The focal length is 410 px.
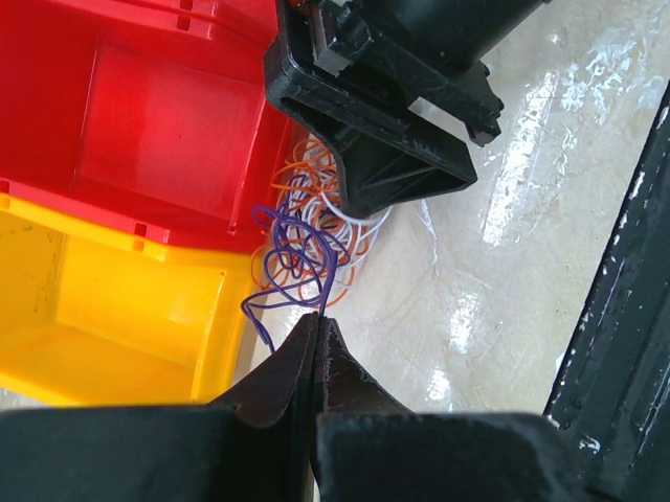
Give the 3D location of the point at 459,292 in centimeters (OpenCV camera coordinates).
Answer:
(8.2, 2.6, 28.4)

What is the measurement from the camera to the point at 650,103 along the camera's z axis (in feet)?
0.83

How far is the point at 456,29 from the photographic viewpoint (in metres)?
0.13

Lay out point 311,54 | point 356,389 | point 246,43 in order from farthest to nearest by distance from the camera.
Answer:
1. point 246,43
2. point 311,54
3. point 356,389

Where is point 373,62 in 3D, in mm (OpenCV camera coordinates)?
(10, -60, 127)

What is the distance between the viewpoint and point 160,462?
3.1cm

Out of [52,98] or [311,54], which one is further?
[52,98]

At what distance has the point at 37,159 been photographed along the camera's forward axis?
27.6cm

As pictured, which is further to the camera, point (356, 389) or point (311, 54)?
point (311, 54)

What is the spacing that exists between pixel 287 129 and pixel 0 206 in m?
0.17

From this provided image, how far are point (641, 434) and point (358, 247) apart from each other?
0.755 feet

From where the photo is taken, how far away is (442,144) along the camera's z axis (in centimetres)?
16.9

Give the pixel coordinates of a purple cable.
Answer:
(298, 261)

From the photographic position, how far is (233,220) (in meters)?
0.25

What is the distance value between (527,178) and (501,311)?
0.09 meters

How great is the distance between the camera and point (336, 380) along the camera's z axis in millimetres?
85

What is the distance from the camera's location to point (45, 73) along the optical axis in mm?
264

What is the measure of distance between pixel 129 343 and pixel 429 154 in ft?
0.93
